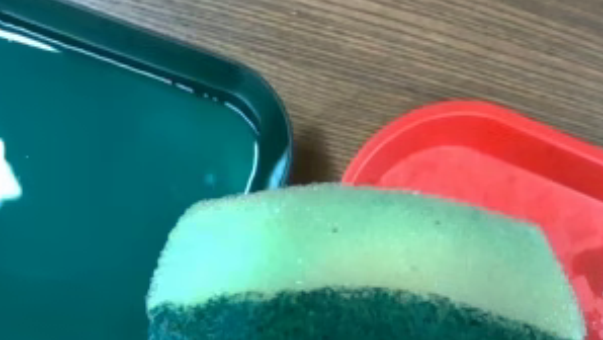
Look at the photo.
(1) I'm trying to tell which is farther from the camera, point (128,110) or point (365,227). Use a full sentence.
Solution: Seen from the camera, of point (128,110) and point (365,227) the further one is point (128,110).
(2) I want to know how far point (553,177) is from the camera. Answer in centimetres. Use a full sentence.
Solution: Point (553,177) is at a depth of 24.6 centimetres.
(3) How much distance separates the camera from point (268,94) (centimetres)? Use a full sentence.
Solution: The scene depth at point (268,94) is 19.9 centimetres.
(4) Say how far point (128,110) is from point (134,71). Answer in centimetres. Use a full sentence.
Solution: Between point (128,110) and point (134,71), the distance is 1.3 centimetres.
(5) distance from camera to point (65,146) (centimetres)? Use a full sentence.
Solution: Seen from the camera, point (65,146) lies at a depth of 22.9 centimetres.
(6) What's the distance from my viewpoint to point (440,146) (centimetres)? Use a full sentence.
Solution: In this image, the depth of point (440,146) is roughly 24.3 centimetres.
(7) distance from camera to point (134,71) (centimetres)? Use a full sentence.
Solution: Relative to the camera, point (134,71) sits at a depth of 23.2 centimetres.
